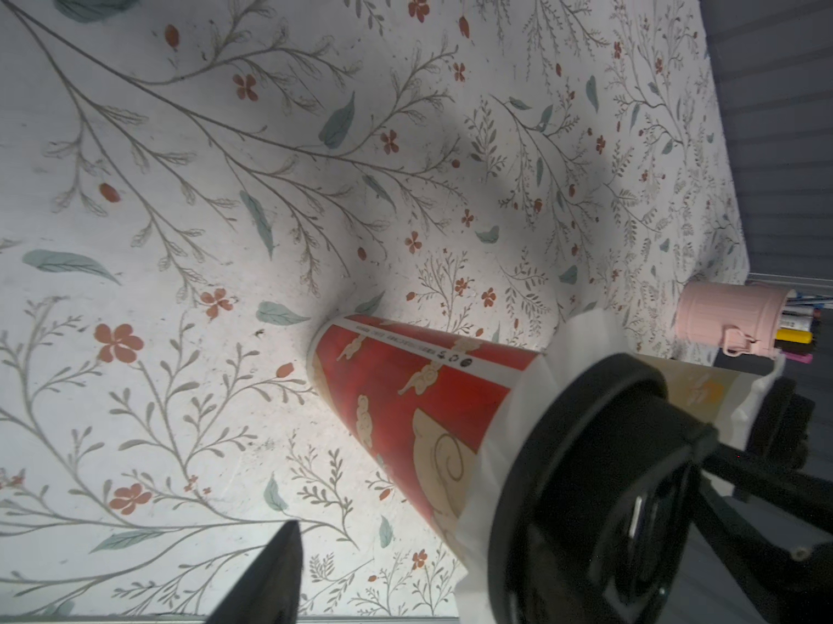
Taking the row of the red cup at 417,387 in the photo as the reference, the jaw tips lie below it.
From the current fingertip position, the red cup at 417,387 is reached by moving 0.2 in to the right, 0.1 in up and 2.3 in forward.
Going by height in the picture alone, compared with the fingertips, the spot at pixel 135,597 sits lower.
